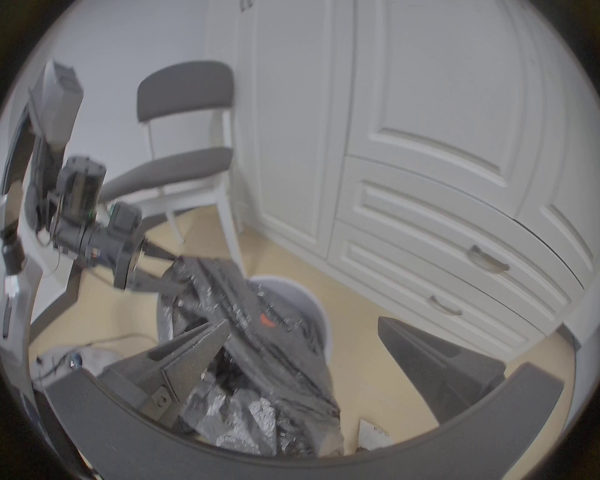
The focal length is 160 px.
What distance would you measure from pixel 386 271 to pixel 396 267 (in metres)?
0.037

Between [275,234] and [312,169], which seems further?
[275,234]

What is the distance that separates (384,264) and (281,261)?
1.356 ft

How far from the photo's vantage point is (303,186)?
487 millimetres

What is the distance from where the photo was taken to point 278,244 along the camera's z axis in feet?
2.501

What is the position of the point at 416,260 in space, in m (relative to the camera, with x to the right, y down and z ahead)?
(0.294, 0.053, 0.355)

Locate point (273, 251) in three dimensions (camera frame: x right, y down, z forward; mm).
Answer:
(-121, 54, 733)

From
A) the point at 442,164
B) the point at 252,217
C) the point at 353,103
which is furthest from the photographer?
the point at 252,217

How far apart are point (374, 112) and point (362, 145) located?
0.076 meters

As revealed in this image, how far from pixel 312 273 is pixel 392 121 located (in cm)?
55.5

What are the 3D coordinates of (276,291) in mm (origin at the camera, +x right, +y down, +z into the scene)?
(-45, 99, 305)

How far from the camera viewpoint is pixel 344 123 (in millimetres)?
315

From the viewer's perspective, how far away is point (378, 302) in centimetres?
51.3

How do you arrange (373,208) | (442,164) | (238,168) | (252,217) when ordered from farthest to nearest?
(252,217) > (238,168) > (373,208) > (442,164)

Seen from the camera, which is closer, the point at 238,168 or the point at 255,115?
the point at 255,115

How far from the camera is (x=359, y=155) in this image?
1.098 feet

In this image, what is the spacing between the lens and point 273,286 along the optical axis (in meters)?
0.307

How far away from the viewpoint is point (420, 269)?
13.96 inches

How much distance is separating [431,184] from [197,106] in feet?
2.461

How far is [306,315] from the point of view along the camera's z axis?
0.892 ft

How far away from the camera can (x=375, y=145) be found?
11.82 inches

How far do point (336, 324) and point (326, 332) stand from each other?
280 millimetres

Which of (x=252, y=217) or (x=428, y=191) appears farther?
(x=252, y=217)
